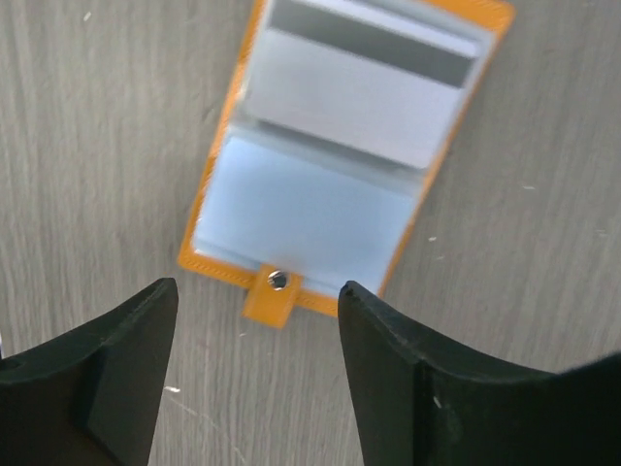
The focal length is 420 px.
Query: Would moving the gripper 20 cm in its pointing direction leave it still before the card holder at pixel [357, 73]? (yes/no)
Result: No.
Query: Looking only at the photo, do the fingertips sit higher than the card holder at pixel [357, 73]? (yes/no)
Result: No.
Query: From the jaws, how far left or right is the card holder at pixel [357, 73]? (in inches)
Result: 1.7 in right.
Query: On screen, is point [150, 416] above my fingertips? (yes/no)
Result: No.
